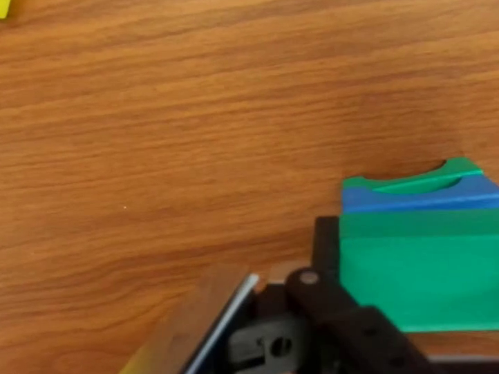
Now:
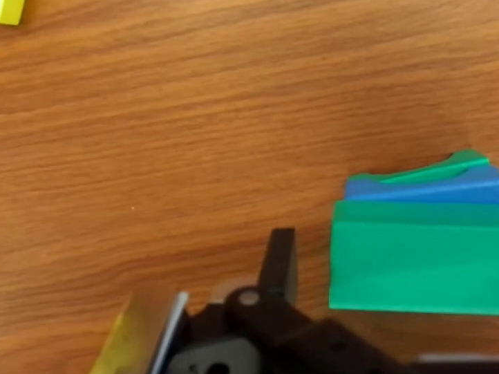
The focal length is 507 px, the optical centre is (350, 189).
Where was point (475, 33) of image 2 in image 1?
[472, 42]
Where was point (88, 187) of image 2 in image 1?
[78, 185]
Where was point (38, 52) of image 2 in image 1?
[26, 47]
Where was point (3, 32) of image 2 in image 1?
out of view
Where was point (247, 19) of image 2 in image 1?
[245, 21]
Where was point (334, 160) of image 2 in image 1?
[330, 163]
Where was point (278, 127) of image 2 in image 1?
[274, 130]
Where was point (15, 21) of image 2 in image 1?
[2, 15]
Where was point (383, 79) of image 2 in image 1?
[381, 85]
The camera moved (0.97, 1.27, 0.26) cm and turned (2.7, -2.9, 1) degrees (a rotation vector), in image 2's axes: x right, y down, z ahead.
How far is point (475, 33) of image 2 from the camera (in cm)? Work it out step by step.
Match in image 1: (472, 42)
Lens distortion: small
Corrected for the turn = (472, 42) rotated by (-2.7, 2.9, -1) degrees = (495, 63)
Disparity in y = 63 - 33 = 30 px
Pixels from centre = 63 - 189 = -126 px
Depth = (focal length × move down - pixels from centre × move ahead) / disparity = (507 × 1.27 - (-126) × 0.26) / 30 = (643.89 - (-32.76)) / 30 = 676.65 / 30 = 22.6 cm
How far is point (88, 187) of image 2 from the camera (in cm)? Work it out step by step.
Match in image 1: (78, 185)
Lens distortion: small
Corrected for the turn = (78, 185) rotated by (-2.7, 2.9, -1) degrees = (110, 213)
Disparity in y = 213 - 187 = 26 px
Pixels from centre = 213 - 189 = 24 px
Depth = (focal length × move down - pixels from centre × move ahead) / disparity = (507 × 1.27 - 24 × 0.26) / 26 = (643.89 - 6.24) / 26 = 637.65 / 26 = 24.5 cm
